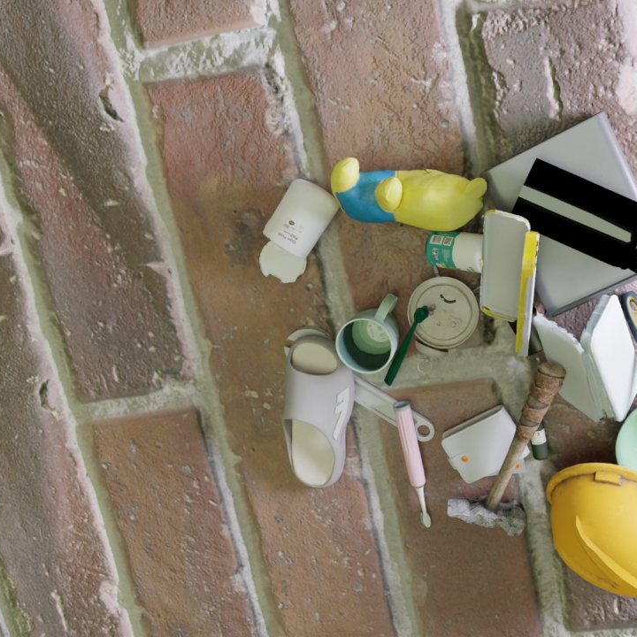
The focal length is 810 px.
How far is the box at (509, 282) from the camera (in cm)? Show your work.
Edge pixels: (525, 218), (517, 355)
True span parallel to the image plane ≈ 18.1 cm
Apparent span = √((525 - 517)² + (355 - 218)²) = 137 px
Depth = focal length × true span / apparent span = 810 × 18.1 / 137 = 107.0 cm
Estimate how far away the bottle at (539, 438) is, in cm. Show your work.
Edge pixels: (539, 423), (546, 459)
True span parallel to the image plane ≈ 5.6 cm
Apparent span = √((546 - 539)² + (459 - 423)²) = 37 px
Depth = focal length × true span / apparent span = 810 × 5.6 / 37 = 122.6 cm
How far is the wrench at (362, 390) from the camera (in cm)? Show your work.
Edge pixels: (282, 424), (433, 424)
True span parallel to the image plane ≈ 23.5 cm
Apparent span = 433 - 282 = 151 px
Depth = focal length × true span / apparent span = 810 × 23.5 / 151 = 126.1 cm
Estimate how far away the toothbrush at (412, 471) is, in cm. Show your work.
Edge pixels: (400, 401), (429, 527)
True span parallel to the image plane ≈ 20.5 cm
Apparent span = √((429 - 400)² + (527 - 401)²) = 129 px
Depth = focal length × true span / apparent span = 810 × 20.5 / 129 = 128.7 cm
